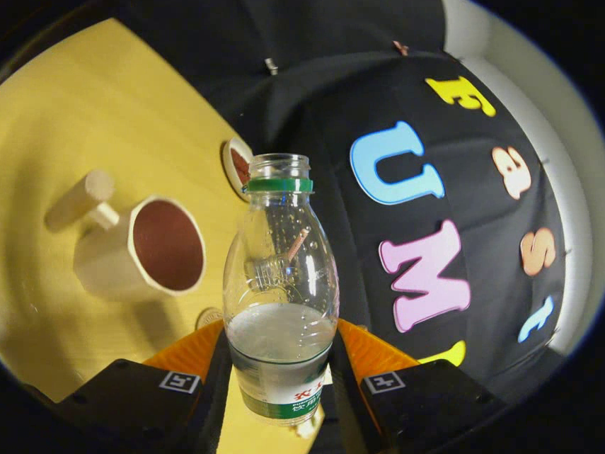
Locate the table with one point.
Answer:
[59, 145]

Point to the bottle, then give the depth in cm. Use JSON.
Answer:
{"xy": [281, 294], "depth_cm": 9.4}

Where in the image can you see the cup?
(143, 248)

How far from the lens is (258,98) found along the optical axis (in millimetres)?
877

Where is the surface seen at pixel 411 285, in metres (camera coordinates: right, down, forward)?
(0.341, 0.207, 0.643)

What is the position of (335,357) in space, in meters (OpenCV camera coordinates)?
(0.018, 0.076, 0.100)

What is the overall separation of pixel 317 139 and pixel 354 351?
0.84 metres

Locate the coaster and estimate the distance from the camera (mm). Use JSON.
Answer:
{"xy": [235, 167], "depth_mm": 568}

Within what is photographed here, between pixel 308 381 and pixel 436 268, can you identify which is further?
pixel 436 268

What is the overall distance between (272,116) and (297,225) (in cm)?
94.4

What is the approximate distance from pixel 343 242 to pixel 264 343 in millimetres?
636

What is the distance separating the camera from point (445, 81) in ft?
2.48

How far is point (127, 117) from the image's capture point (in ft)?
0.76

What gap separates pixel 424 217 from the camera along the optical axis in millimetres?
680

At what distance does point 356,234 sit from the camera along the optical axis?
27.98 inches

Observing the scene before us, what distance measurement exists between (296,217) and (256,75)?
1086 millimetres

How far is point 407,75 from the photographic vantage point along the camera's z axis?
797mm

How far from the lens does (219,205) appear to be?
17.82 inches

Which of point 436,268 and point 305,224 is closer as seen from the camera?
point 305,224

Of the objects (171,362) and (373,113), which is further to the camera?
(373,113)

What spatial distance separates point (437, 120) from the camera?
73.3cm
